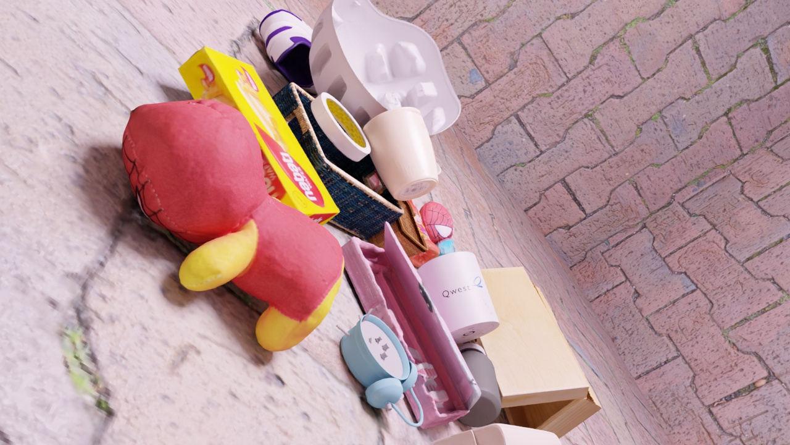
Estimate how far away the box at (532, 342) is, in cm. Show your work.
Opposite edges: (482, 270), (566, 434)
True size ≈ 27.7 cm
Size in the image = √((566 − 482)² + (434 − 270)²) = 184 px
Focal length ≈ 570 px
Distance = focal length × true size / size in the image = 570 × 27.7 / 184 = 85.8 cm
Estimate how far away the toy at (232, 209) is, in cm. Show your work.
Opposite edges: (135, 108), (307, 336)
True size ≈ 22.9 cm
Size in the image = √((307 − 135)² + (336 − 108)²) = 286 px
Distance = focal length × true size / size in the image = 570 × 22.9 / 286 = 45.6 cm
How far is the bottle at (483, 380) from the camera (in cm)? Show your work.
Opposite edges: (476, 343), (476, 426)
True size ≈ 10.5 cm
Size in the image = 426 − 343 = 83 px
Distance = focal length × true size / size in the image = 570 × 10.5 / 83 = 72.1 cm
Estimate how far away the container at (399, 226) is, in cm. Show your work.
Opposite edges: (409, 202), (378, 246)
True size ≈ 7.8 cm
Size in the image = √((409 − 378)² + (246 − 202)²) = 54 px
Distance = focal length × true size / size in the image = 570 × 7.8 / 54 = 82.3 cm
